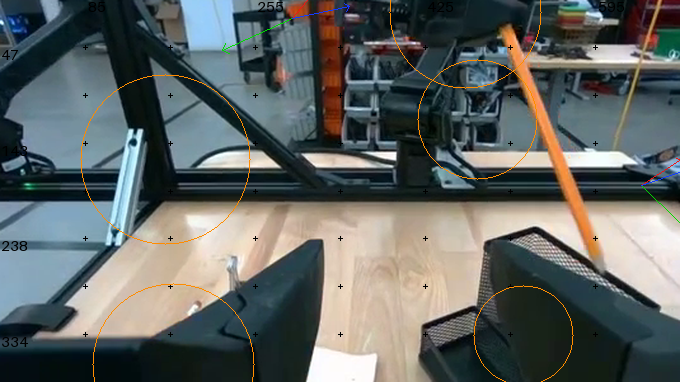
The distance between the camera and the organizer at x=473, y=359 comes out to 0.32 metres.
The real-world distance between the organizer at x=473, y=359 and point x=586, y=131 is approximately 3.24 metres.
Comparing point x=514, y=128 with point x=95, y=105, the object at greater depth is point x=95, y=105.
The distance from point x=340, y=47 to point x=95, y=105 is 2.68 metres.
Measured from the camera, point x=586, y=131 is 2.97 metres away.
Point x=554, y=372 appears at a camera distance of 0.07 metres.
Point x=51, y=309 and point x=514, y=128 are 3.01 metres apart.
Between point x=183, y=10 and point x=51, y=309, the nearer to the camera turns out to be point x=51, y=309.
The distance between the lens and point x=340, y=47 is 2.22 metres.
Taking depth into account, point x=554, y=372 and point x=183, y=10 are 5.45 metres apart.
